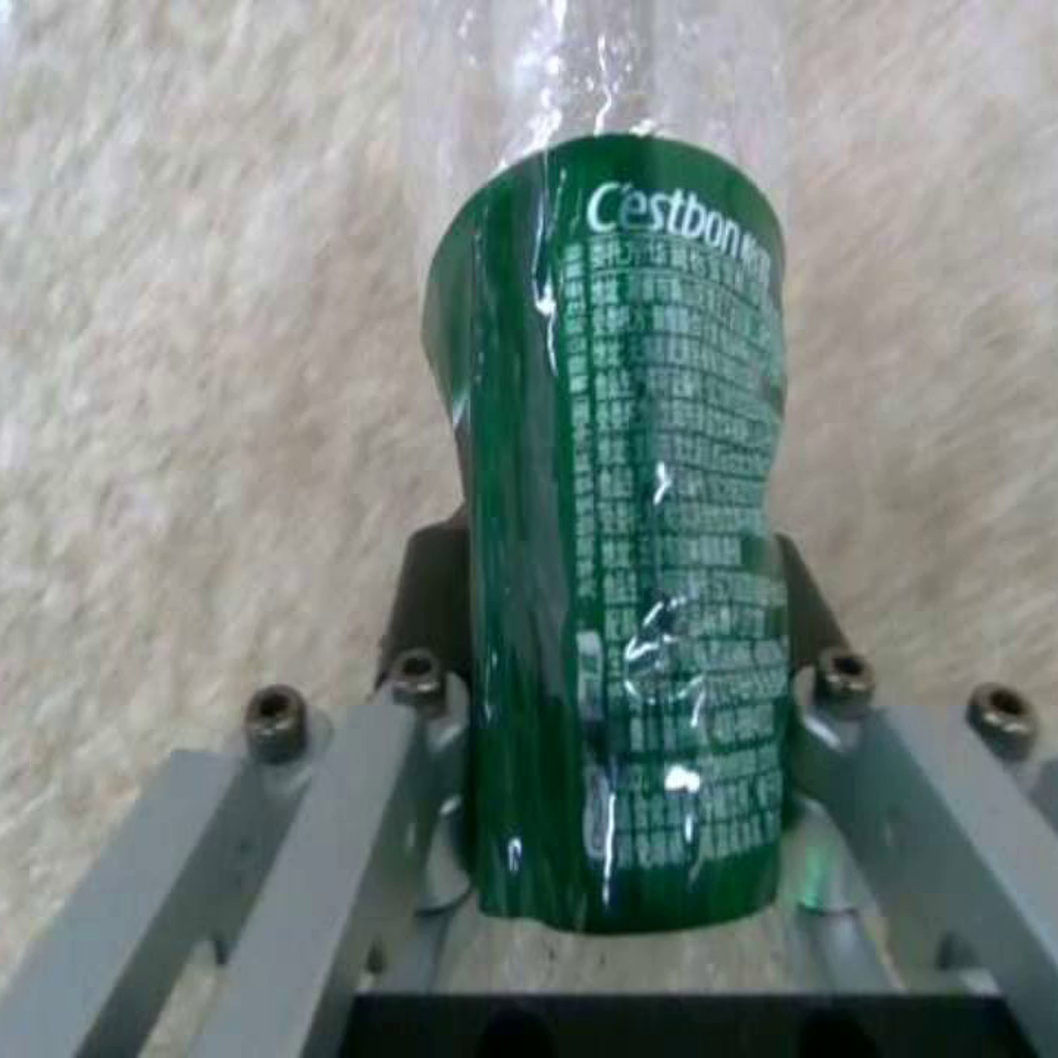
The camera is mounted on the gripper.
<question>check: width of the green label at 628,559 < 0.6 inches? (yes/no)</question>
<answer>No.</answer>
